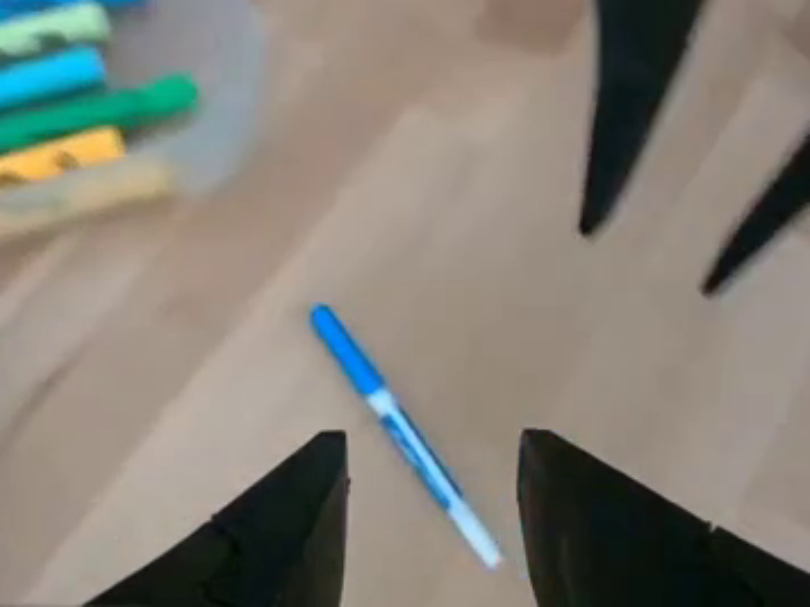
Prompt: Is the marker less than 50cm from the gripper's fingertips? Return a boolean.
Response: true

